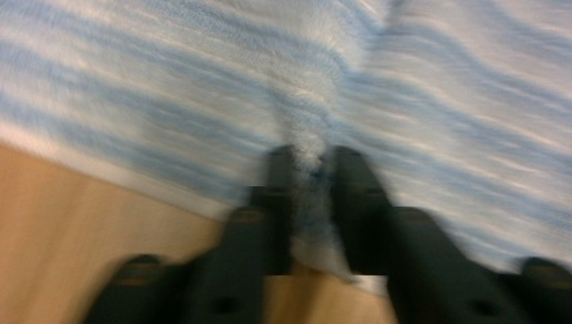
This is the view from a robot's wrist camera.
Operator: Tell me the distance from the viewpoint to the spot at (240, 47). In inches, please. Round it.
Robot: Approximately 4 inches.
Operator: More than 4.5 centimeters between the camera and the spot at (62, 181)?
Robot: yes
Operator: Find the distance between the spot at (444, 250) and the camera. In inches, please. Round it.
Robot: Roughly 2 inches.
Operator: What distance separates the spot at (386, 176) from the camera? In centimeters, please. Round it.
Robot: 10 centimeters, roughly.
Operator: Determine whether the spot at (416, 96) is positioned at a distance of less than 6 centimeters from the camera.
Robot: no
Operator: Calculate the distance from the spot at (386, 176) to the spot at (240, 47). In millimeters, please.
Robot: Roughly 64 millimeters in a straight line.
